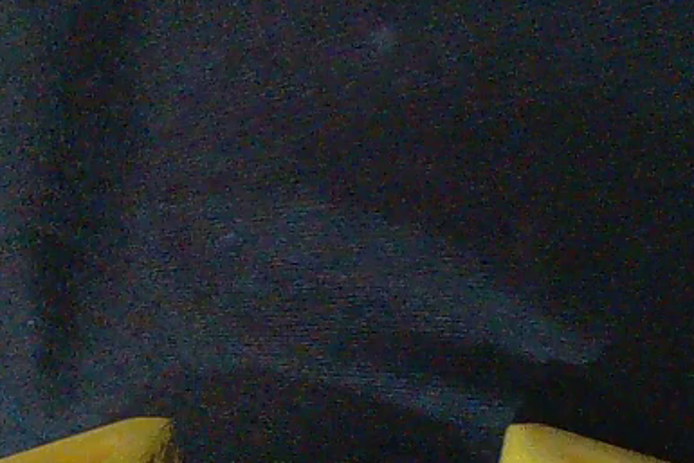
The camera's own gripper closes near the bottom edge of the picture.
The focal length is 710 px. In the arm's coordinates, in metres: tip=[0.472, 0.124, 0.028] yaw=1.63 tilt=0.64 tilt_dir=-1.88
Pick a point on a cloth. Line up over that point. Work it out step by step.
Cloth: at (356, 310)
Where the gripper would land: (380, 421)
Gap right in the image ≈ -0.004 m
Gap up in the image ≈ 0.016 m
Image right, in the arm's axes = (cos(yaw), sin(yaw)) = (cos(1.63), sin(1.63)) = (-0.059, 0.998)
Image up, in the arm's axes = (-sin(yaw), cos(yaw)) = (-0.998, -0.059)
Move = gap right · image right + gap up · image up = -0.004 · (-0.059, 0.998) + 0.016 · (-0.998, -0.059) = (-0.016, -0.005) m
Target = tip + move = (0.472, 0.124) + (-0.016, -0.005) = (0.456, 0.119) m
Length of the move = √((-0.016)² + (-0.005)²) = 0.017 m
Lined up already (within 0.02 m)? 0.017 < 0.02, so yes
